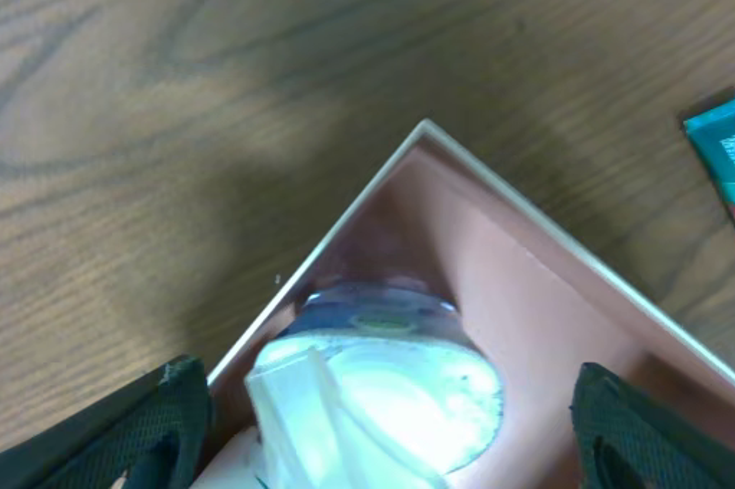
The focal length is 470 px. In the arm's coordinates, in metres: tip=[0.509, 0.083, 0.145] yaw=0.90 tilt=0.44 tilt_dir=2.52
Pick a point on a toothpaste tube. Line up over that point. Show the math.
Toothpaste tube: pixel (725, 130)
Where the gripper would land: (387, 343)
Gap right in the picture ~ 0.167 m
Gap up in the picture ~ 0.086 m
Picture right, in the arm's axes = (cos(yaw), sin(yaw)) = (cos(0.90), sin(0.90)) = (0.622, 0.783)
Picture up, in the arm's axes = (-sin(yaw), cos(yaw)) = (-0.783, 0.622)
Move = gap right * picture right + gap up * picture up = 0.167 * (0.622, 0.783) + 0.086 * (-0.783, 0.622) = (0.037, 0.184) m
Goal = tip + move = (0.509, 0.083) + (0.037, 0.184) = (0.546, 0.267) m
Distance to move = sqrt(0.037**2 + 0.184**2) = 0.188 m
Lined up before the move (within 0.02 m)? 0.188 >= 0.02, so no
